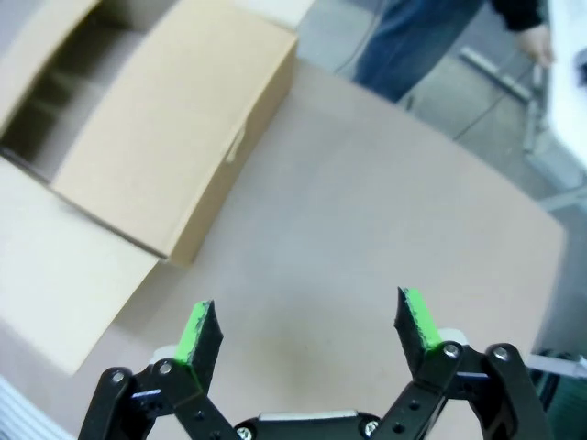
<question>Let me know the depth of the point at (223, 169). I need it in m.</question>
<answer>about 0.249 m</answer>
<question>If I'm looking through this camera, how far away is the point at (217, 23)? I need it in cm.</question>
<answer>about 22.5 cm</answer>
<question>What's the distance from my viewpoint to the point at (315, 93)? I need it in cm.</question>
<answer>about 34.1 cm</answer>
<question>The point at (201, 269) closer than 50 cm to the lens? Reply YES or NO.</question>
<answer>YES</answer>
